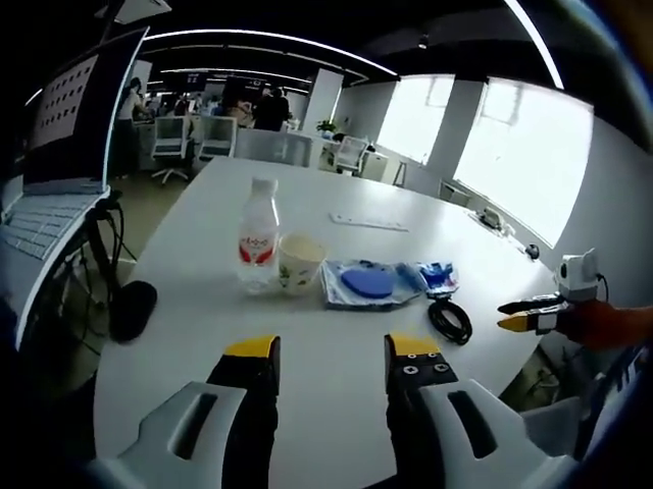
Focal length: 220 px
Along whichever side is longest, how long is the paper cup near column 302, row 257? 88 millimetres
